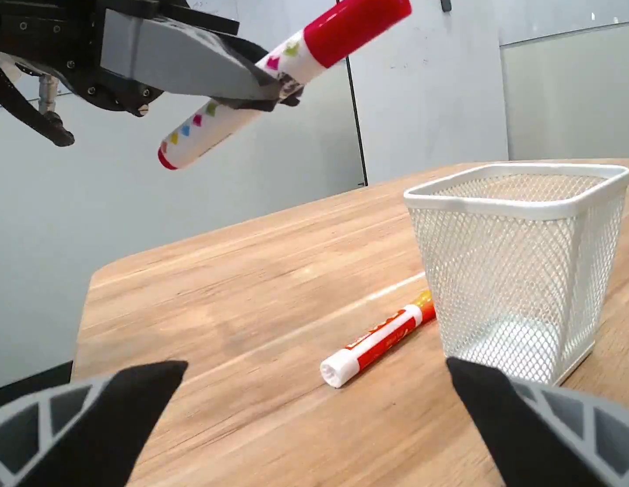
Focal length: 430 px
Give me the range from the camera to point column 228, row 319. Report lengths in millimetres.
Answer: 391
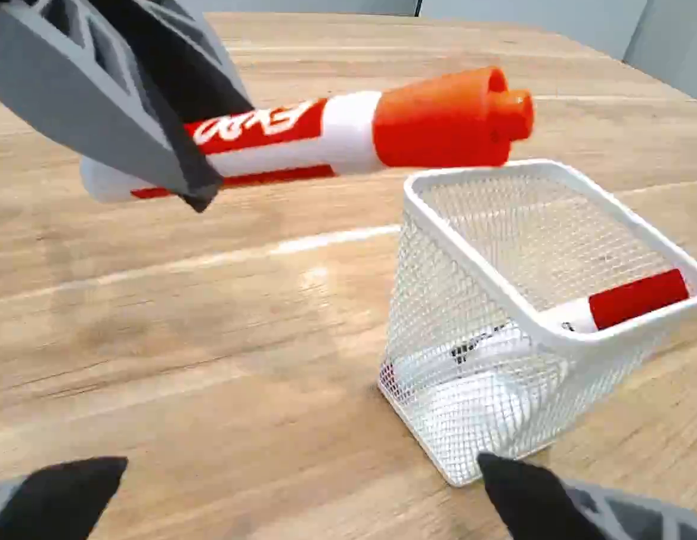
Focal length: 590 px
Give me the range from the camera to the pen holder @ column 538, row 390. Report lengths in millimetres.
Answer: 192
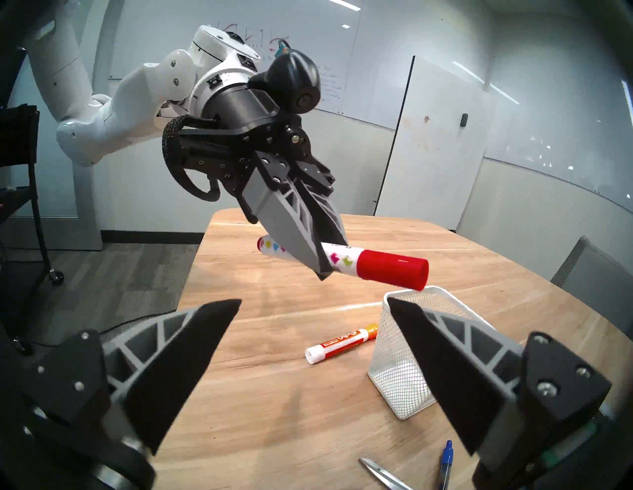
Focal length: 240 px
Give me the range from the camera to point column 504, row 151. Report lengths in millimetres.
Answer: 2311
